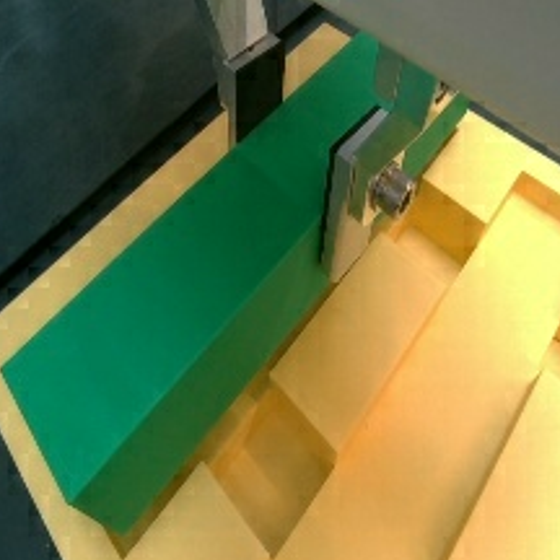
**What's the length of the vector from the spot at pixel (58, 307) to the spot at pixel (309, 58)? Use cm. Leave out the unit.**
17

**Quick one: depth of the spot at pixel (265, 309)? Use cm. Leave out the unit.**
12

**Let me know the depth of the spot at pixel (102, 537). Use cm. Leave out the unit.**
13

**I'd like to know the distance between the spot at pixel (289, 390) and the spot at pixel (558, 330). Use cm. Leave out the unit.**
12

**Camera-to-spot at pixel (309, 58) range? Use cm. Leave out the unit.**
24

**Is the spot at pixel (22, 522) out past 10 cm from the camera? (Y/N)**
Y

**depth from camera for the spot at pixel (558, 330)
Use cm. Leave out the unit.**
18

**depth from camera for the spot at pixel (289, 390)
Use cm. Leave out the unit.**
15

